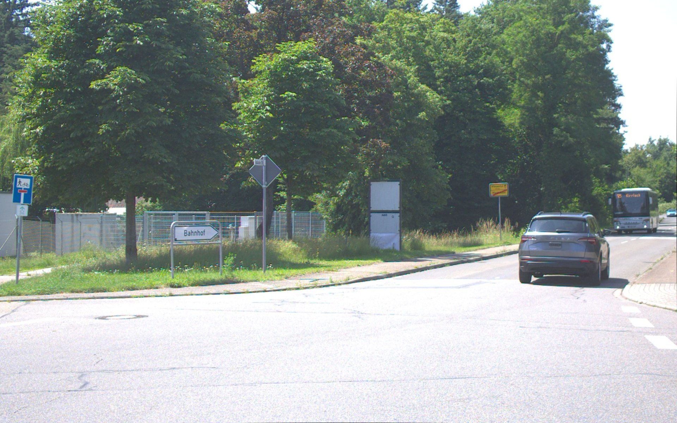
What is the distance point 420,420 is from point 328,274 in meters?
20.5

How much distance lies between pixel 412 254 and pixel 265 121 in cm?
630

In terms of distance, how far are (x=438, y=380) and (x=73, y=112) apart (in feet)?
76.8

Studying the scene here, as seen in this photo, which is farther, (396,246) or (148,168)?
(396,246)

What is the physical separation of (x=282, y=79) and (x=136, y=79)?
7580mm

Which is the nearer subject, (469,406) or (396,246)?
(469,406)

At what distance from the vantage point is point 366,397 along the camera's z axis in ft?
31.6

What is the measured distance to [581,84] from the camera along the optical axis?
79.4 m

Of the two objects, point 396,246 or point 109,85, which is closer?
point 109,85

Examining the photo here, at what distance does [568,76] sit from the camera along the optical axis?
3114 inches

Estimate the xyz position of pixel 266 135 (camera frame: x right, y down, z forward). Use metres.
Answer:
(-2.23, -2.29, 38.61)

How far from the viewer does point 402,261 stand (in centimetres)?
3576

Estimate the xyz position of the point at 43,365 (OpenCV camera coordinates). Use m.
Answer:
(-2.81, 1.51, 11.60)

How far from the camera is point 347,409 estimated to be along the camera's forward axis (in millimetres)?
9016

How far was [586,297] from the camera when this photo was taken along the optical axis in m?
22.4

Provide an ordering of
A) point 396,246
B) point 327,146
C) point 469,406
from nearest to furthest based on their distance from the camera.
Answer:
1. point 469,406
2. point 327,146
3. point 396,246

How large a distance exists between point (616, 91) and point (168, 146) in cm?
5279

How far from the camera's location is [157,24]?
3328cm

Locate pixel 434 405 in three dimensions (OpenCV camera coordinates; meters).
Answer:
(0.76, 1.52, 9.30)

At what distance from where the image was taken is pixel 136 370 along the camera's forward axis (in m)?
11.3

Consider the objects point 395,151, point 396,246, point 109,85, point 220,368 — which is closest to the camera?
point 220,368

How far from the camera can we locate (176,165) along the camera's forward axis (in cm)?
3280

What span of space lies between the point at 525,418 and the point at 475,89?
71779mm
